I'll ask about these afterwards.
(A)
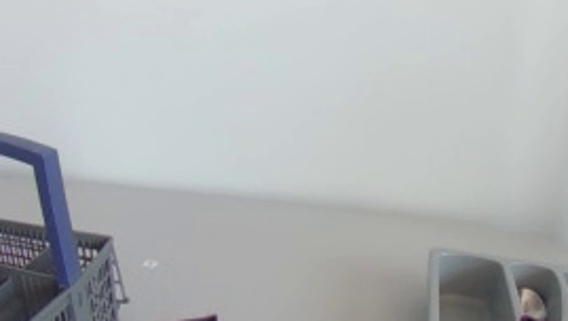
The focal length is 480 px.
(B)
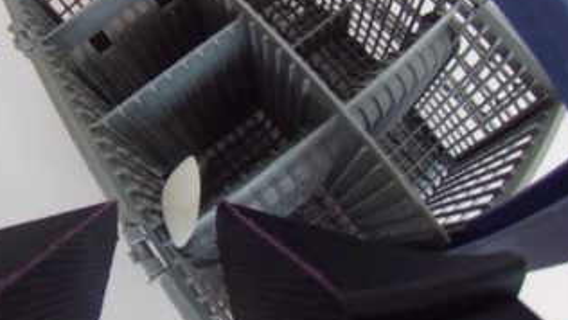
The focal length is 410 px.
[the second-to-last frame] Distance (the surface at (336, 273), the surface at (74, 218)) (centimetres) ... 41.2
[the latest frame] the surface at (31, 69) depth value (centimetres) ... 25.9
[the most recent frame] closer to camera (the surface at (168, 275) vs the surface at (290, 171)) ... surface at (168, 275)
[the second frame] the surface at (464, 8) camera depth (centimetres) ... 14.9
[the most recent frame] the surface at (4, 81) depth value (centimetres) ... 25.7
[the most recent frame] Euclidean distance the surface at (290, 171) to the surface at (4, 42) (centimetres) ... 27.6
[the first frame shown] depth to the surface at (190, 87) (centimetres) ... 81.0
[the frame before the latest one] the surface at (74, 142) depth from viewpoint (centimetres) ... 86.7
